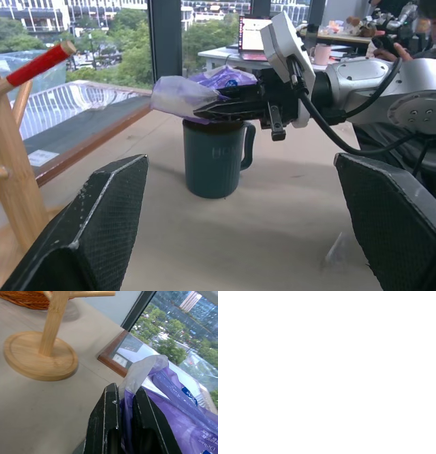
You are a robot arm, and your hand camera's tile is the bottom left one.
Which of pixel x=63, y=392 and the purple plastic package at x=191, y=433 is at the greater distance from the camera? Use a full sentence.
Seen from the camera, of pixel x=63, y=392 and the purple plastic package at x=191, y=433 the further one is pixel x=63, y=392.

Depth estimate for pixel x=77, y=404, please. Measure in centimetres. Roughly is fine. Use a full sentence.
Relative to the camera, pixel x=77, y=404 sits at a depth of 22 cm.

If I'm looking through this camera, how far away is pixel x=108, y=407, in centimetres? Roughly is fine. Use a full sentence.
In camera coordinates, pixel x=108, y=407 has a depth of 7 cm.

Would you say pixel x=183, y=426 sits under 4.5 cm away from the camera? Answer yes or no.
no

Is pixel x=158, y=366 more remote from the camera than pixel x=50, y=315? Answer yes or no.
no

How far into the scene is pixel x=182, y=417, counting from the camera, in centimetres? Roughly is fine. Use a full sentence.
Pixel x=182, y=417 has a depth from the camera of 9 cm.

